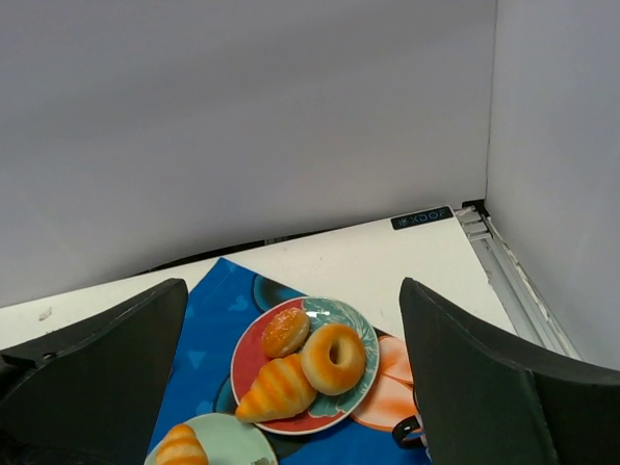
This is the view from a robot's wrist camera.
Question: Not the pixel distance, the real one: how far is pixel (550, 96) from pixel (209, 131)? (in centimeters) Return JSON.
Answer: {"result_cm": 48}

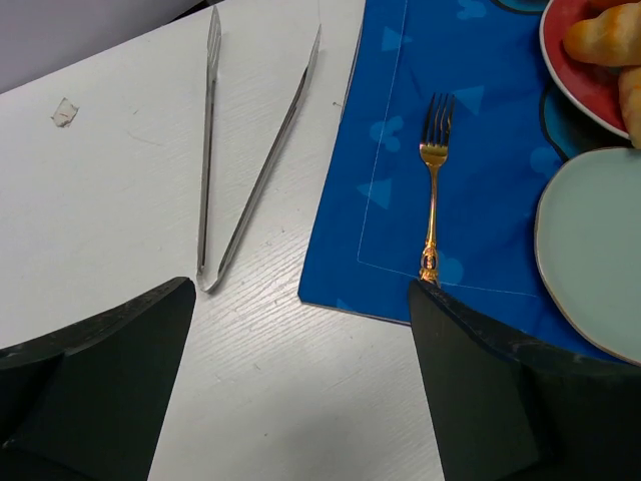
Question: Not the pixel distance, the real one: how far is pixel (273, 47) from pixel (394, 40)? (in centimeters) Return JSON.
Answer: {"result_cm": 13}

